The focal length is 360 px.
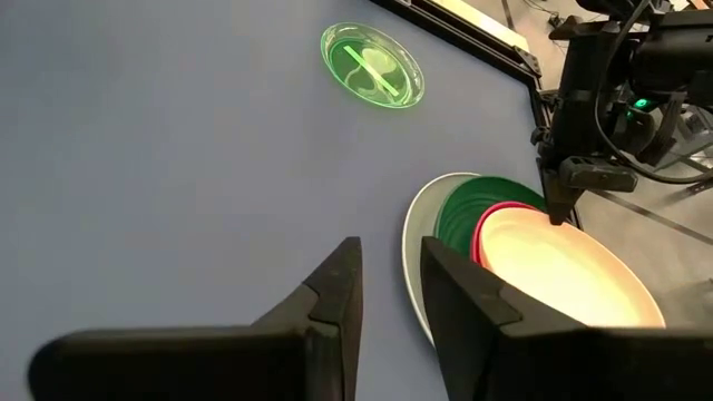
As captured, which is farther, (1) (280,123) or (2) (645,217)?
(2) (645,217)

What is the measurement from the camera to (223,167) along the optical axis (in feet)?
1.082

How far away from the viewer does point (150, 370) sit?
36 mm

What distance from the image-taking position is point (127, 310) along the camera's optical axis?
9.63 inches

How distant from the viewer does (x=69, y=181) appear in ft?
0.883

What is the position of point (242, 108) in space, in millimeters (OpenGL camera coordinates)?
(-113, 97, -374)

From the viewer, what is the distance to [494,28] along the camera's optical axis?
74.4 centimetres

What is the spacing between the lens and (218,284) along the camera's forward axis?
27.8 cm

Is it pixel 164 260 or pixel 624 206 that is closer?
pixel 164 260

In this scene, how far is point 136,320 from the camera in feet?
0.800

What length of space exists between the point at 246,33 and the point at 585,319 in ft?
1.637

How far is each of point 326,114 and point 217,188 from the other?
16.5 cm

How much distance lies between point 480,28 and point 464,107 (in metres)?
0.253

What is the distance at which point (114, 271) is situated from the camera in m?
0.253

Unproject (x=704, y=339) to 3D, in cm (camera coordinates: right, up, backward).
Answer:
(3.5, -1.4, -3.6)

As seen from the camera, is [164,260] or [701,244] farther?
[701,244]

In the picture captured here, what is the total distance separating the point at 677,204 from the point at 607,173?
3.606m

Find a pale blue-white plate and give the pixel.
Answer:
[414,240]
